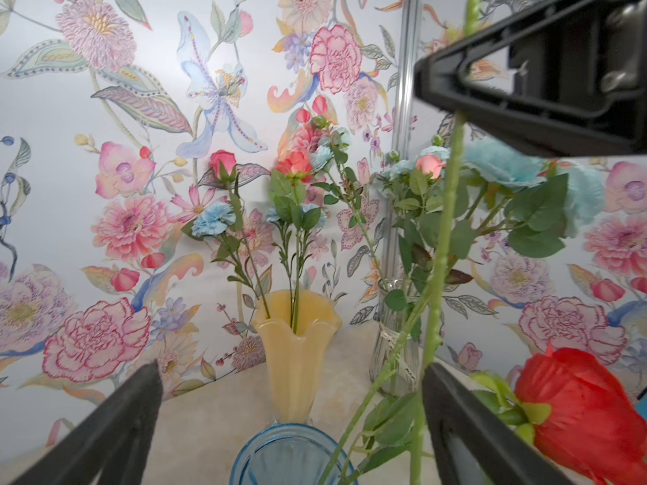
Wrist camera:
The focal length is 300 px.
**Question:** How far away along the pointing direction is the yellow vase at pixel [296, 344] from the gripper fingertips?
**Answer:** That'd be 23.3 cm.

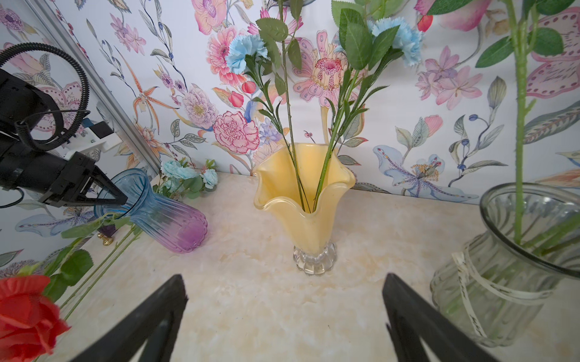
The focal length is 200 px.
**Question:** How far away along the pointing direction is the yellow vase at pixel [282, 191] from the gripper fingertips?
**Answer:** That'd be 23.7 cm.

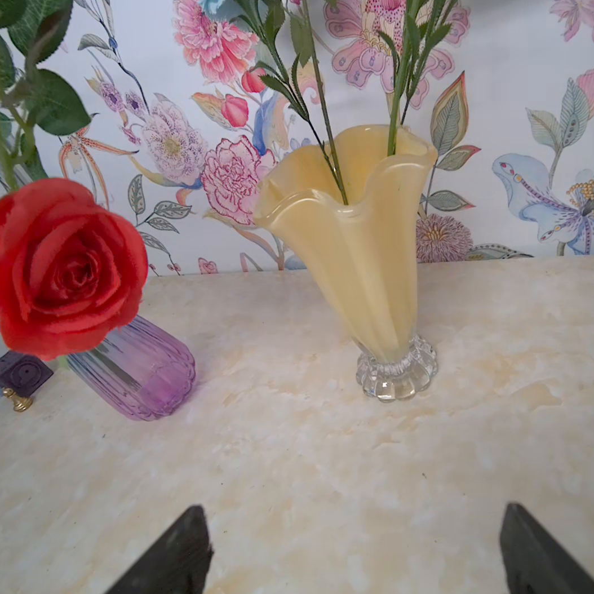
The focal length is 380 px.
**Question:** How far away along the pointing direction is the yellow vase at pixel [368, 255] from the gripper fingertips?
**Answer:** That'd be 20.4 cm.

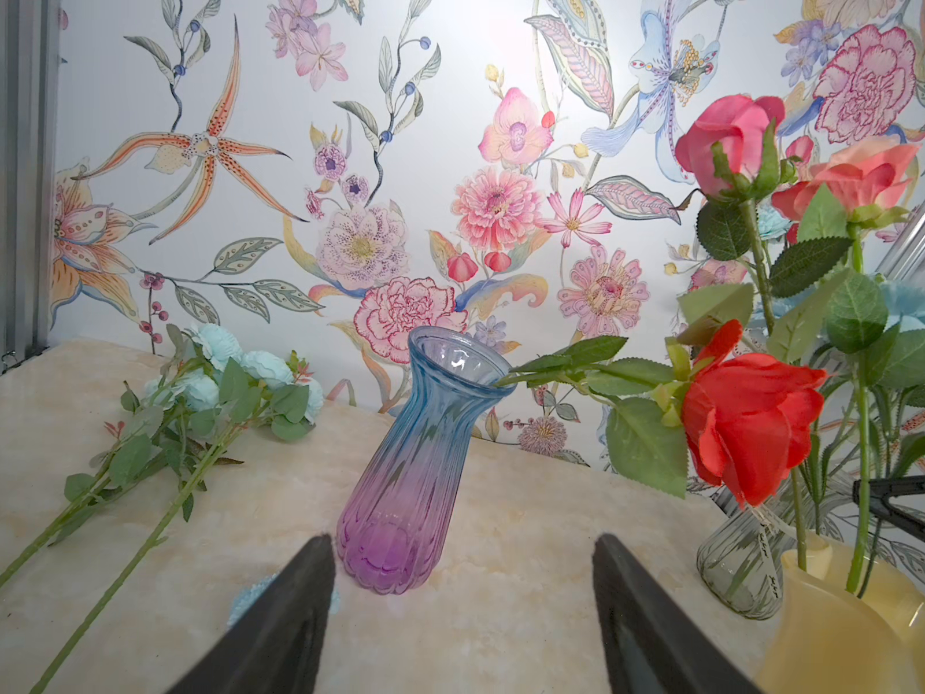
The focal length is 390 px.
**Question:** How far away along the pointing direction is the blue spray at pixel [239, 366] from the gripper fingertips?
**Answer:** That'd be 30.4 cm.

